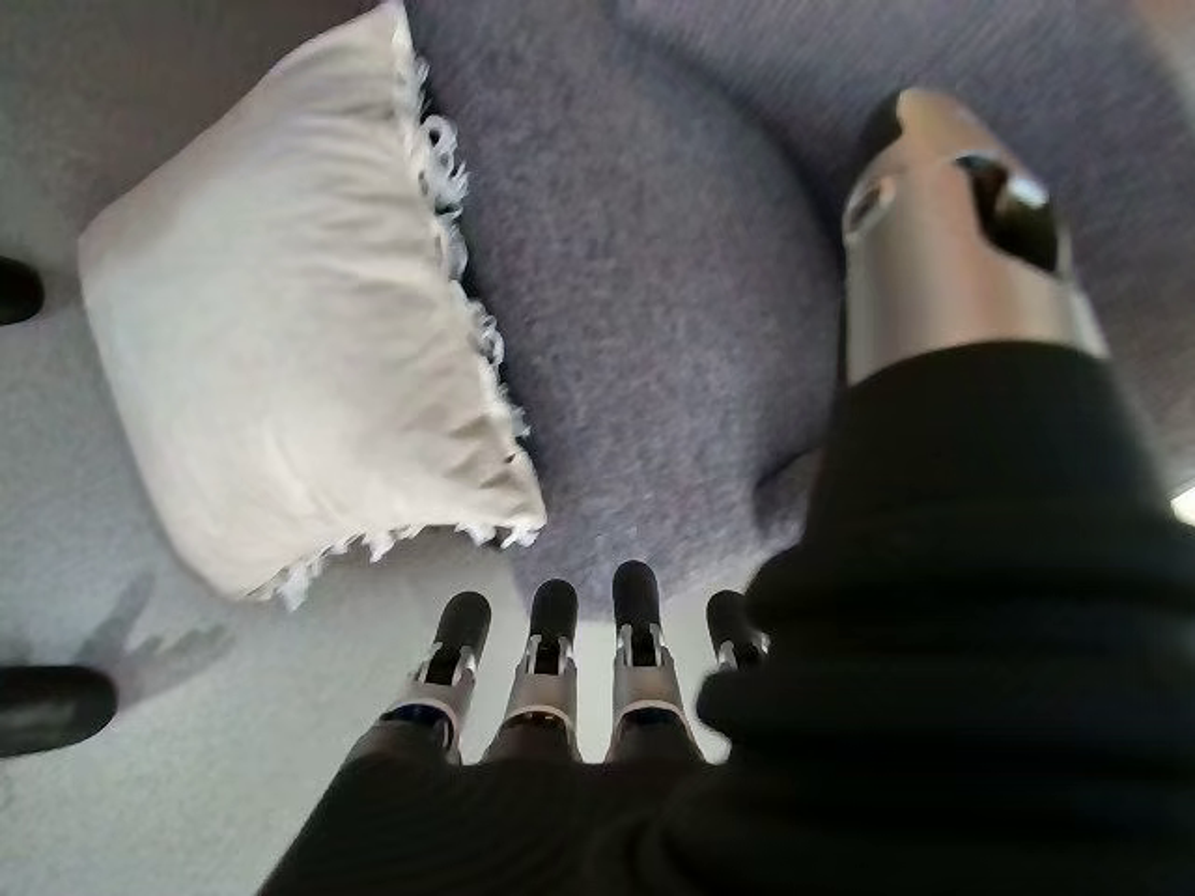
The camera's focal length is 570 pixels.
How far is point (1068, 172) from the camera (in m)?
0.65
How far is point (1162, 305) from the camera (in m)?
0.56
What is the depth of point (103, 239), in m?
0.53
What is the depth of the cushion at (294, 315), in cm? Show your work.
Actual size ≈ 34.1 cm
Opposite edges: (241, 104), (351, 540)
Apparent size = sqrt((351 - 241)^2 + (540 - 104)^2) = 450 px
Depth = focal length * actual size / apparent size = 570 * 34.1 / 450 = 43.2 cm
